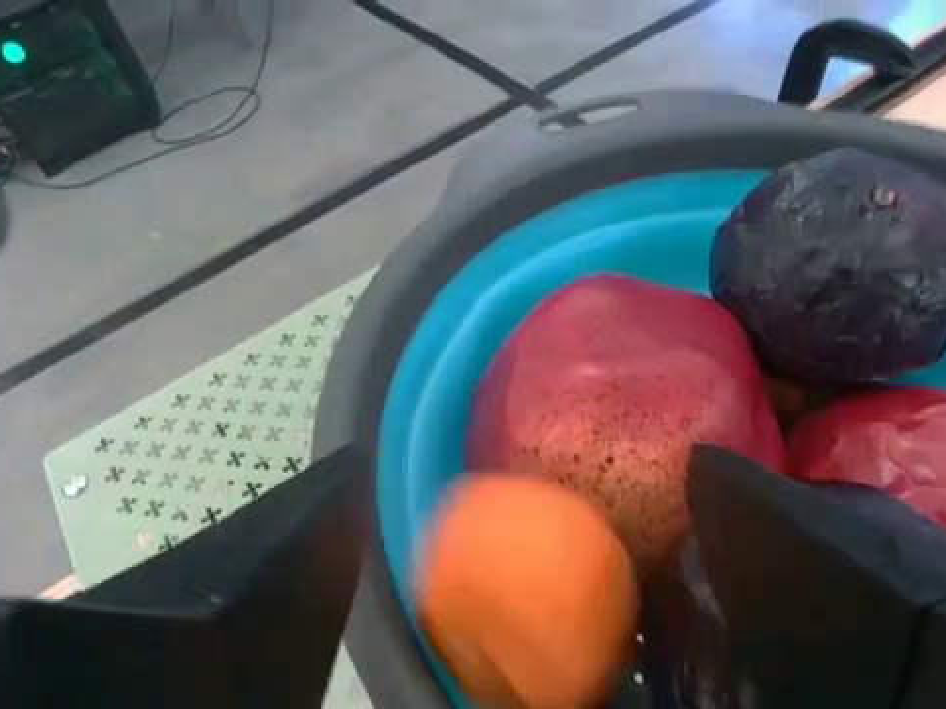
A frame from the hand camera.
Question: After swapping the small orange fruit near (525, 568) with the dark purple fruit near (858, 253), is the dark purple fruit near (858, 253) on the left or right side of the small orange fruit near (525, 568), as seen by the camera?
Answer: Left.

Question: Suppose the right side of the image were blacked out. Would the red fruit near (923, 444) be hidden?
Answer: Yes.

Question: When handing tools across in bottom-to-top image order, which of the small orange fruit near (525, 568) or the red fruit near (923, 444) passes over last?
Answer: The red fruit.

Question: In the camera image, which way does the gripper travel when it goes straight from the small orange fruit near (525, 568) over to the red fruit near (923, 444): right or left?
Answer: Right.

